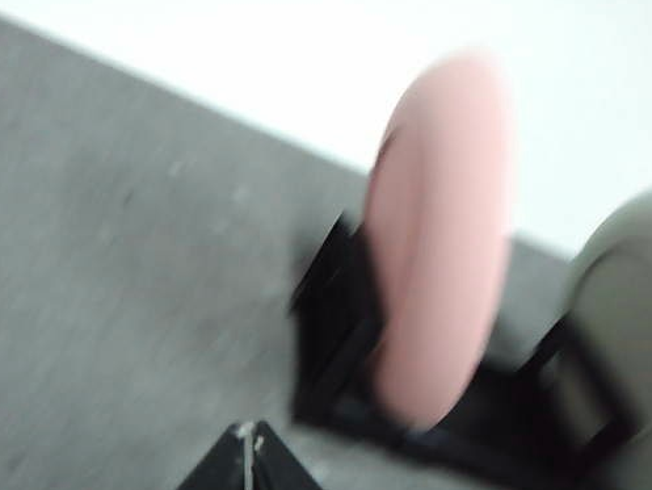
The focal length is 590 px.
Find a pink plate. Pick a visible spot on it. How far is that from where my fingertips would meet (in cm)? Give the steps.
Where the fingertips would meet: pixel (253, 441), depth ≈ 12.3 cm
Pink plate: pixel (436, 238), depth ≈ 26.5 cm
Ahead = object depth - fingertip depth = 26.5 - 12.3 = 14.2 cm
Right of the fingertips ≈ 8.2 cm
Down from the fingertips ≈ -5.6 cm
Distance = √(ahead² + right² + down²) = √(14.2² + 8.2² + (-5.6)²) = 17.3 cm
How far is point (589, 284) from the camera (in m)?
0.410
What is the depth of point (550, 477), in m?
0.371
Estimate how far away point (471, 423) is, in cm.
41.4
